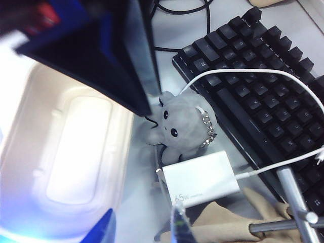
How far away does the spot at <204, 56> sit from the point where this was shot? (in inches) approx. 11 inches
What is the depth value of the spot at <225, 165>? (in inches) approx. 9 inches
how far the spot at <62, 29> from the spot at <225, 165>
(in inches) approx. 7 inches
